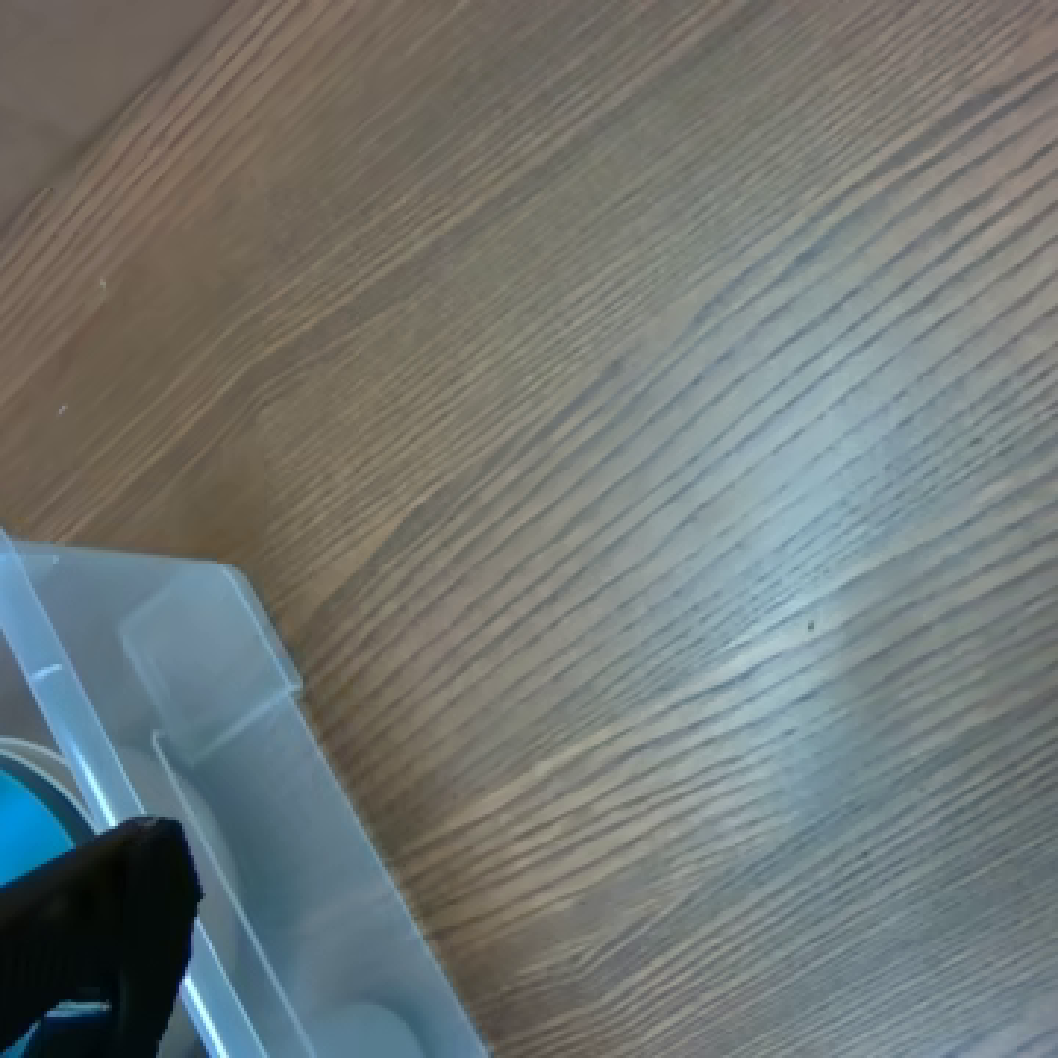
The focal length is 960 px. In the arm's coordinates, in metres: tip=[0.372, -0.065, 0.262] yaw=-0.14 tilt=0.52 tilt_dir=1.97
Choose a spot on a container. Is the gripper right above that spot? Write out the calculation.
Container: pixel (74, 648)
Where the gripper would land: (840, 628)
Gap right in the image ≈ -0.240 m
Gap up in the image ≈ -0.004 m
Image right, in the arm's axes = (cos(yaw), sin(yaw)) = (cos(-0.14), sin(-0.14)) = (0.990, -0.140)
Image up, in the arm's axes = (-sin(yaw), cos(yaw)) = (0.140, 0.990)
Move = gap right × image right + gap up × image up = -0.240 × (0.990, -0.140) + (-0.004) × (0.140, 0.990) = (-0.238, 0.030) m
New position = tip + move = (0.372, -0.065) + (-0.238, 0.030) = (0.134, -0.035) m
Length of the move = √((-0.238)² + 0.030²) = 0.240 m
Lined up (within 0.02 m)? 0.240 ≥ 0.02, so no
